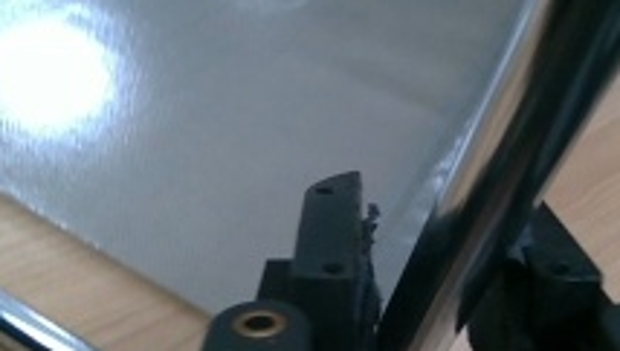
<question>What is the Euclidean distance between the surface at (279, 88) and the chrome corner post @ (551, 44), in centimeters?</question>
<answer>18.7cm</answer>
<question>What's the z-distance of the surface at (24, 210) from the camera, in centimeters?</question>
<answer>18.0cm</answer>
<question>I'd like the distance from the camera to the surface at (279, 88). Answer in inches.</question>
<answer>9.7in</answer>
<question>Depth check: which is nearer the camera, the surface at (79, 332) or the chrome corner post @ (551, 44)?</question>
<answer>the chrome corner post @ (551, 44)</answer>
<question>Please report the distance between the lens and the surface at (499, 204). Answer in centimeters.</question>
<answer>7.3cm</answer>
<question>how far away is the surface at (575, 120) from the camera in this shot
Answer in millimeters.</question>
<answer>67mm</answer>
